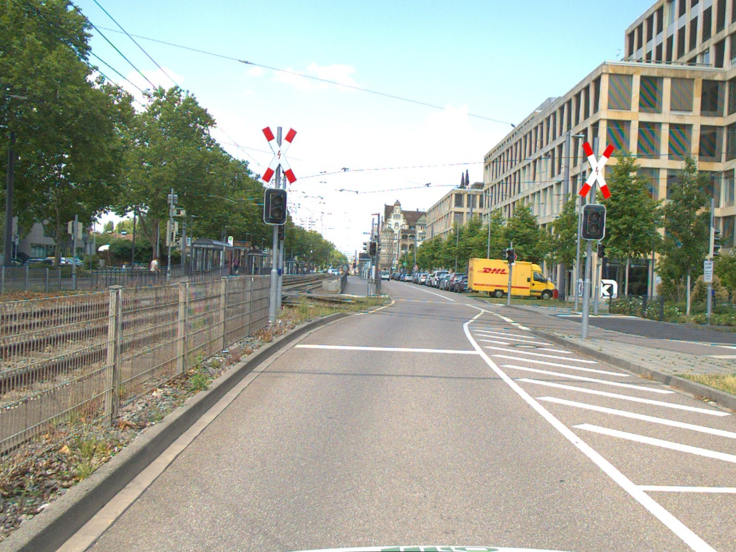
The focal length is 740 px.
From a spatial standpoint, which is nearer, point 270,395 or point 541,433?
point 541,433

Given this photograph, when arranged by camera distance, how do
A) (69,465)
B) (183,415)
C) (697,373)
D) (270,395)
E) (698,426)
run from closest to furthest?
(69,465)
(183,415)
(698,426)
(270,395)
(697,373)

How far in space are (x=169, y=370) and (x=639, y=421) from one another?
5.03 m

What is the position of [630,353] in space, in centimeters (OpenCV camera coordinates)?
(483, 135, 1346)

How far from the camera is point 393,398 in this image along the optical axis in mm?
8734

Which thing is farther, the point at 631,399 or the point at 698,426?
the point at 631,399

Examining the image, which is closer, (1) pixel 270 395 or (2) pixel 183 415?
(2) pixel 183 415

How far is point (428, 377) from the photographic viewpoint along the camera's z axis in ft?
34.3

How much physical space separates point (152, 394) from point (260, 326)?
735 cm

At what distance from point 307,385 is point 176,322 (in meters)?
1.93

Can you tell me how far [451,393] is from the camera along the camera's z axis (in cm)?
909

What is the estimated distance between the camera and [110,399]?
6.32 m

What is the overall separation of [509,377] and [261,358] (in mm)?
3822

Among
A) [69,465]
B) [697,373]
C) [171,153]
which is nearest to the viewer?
[69,465]

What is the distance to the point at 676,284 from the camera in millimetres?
48402

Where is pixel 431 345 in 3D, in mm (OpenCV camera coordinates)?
(1282, 1336, 15051)

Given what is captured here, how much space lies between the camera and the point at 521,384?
10.1m

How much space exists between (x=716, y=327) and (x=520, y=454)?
20613mm

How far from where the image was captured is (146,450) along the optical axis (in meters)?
5.70

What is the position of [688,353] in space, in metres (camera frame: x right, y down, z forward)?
(6.13, 1.41, 13.96)

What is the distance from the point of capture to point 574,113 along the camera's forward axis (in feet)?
232

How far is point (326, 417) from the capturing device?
24.9 ft

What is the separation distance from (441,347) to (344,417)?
7183mm
